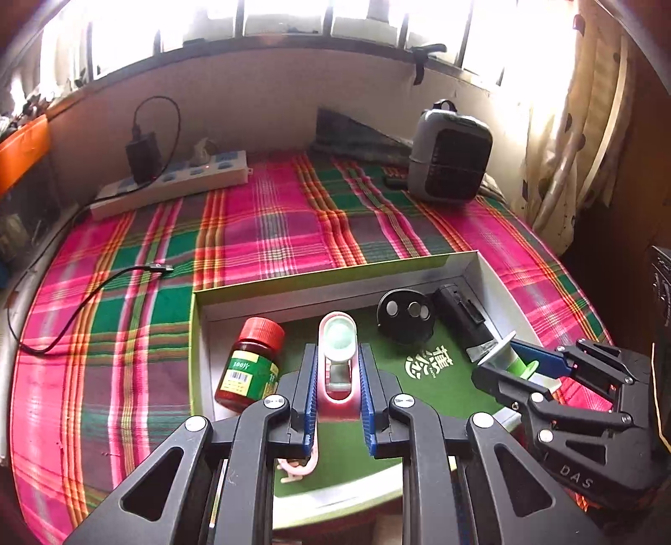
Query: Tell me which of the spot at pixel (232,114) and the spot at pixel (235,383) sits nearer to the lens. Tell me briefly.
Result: The spot at pixel (235,383).
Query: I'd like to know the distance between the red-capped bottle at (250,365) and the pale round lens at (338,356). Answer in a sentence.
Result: It's about 2.2 inches.
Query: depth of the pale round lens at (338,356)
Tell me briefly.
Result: 4.2 inches, roughly.
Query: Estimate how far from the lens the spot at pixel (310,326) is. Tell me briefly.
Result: About 7.4 inches.
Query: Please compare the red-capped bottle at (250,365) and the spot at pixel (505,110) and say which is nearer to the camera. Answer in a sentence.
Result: Pretty sure it's the red-capped bottle at (250,365).
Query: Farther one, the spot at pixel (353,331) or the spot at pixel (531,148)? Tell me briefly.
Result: Farther: the spot at pixel (531,148)
